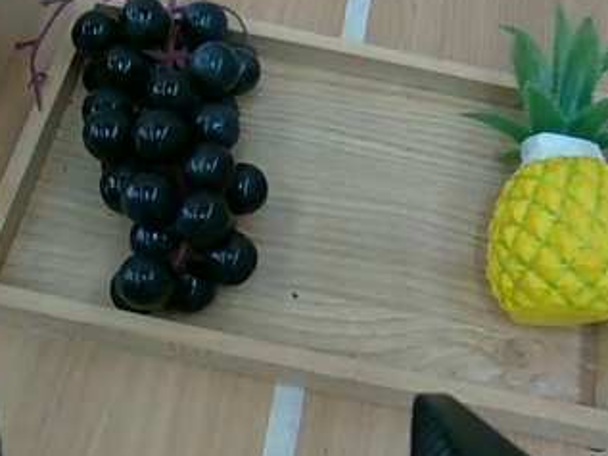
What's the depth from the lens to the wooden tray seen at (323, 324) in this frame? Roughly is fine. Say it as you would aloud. twelve inches
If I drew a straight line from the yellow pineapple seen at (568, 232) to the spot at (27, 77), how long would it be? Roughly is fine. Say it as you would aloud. ten inches
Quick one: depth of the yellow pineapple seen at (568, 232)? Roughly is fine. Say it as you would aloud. eleven inches
